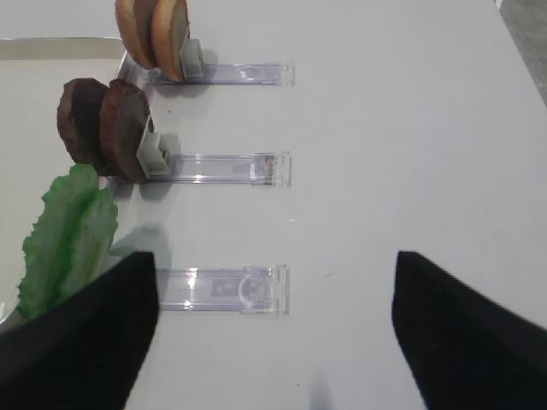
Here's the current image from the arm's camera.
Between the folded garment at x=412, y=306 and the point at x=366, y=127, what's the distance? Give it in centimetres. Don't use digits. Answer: not visible
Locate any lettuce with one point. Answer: x=69, y=240
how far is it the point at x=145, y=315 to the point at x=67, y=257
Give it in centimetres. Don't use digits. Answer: eighteen centimetres
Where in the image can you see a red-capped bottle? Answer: not in view
